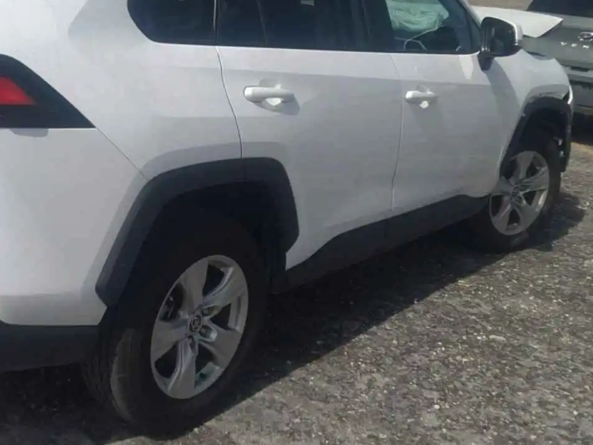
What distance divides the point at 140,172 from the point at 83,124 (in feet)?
0.86

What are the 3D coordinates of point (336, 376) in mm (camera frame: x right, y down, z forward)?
(163, 649, 4031)

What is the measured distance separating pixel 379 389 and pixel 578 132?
724 cm

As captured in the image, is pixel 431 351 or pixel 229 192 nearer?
pixel 229 192

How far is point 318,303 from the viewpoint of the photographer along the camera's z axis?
4790mm

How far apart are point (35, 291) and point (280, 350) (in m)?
1.70

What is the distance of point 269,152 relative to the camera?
3.41m

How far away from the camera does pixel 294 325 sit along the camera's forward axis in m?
4.48

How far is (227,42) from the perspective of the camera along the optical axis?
130 inches

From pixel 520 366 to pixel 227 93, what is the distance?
201 centimetres

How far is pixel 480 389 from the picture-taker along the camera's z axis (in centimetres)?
410

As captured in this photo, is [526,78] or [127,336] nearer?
[127,336]

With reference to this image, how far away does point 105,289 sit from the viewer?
2852 millimetres

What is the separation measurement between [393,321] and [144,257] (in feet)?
6.39

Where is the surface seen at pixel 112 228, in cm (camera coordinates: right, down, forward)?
(-56, 2, 283)

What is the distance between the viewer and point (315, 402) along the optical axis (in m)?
3.78

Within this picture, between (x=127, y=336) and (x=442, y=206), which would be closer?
(x=127, y=336)

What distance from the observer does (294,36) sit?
3636mm

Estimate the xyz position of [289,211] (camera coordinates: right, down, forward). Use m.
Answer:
(-0.03, -0.04, 3.62)

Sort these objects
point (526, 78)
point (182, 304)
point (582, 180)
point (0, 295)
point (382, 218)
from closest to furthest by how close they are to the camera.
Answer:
point (0, 295) < point (182, 304) < point (382, 218) < point (526, 78) < point (582, 180)

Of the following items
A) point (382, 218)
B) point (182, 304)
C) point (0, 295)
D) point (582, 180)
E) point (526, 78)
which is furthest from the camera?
point (582, 180)

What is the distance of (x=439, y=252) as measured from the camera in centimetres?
582

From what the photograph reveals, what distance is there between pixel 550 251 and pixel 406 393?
2.46 meters
